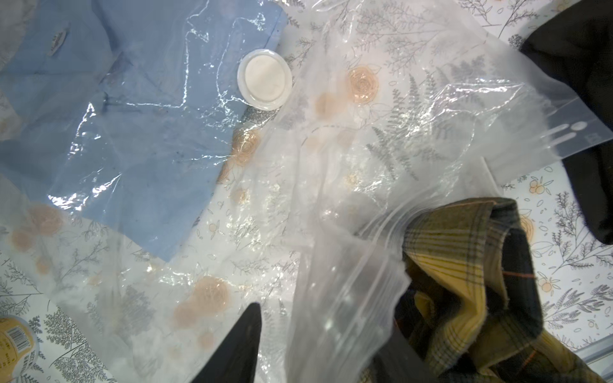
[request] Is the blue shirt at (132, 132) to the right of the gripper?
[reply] No.
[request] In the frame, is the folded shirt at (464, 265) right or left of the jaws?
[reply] Right.
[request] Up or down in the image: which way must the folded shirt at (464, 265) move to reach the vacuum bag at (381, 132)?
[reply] Up.
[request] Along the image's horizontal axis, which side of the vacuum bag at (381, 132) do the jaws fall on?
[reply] Left.
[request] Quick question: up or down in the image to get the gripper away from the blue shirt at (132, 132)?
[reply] Down.
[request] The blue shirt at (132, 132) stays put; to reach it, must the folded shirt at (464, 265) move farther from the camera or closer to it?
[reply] Farther.
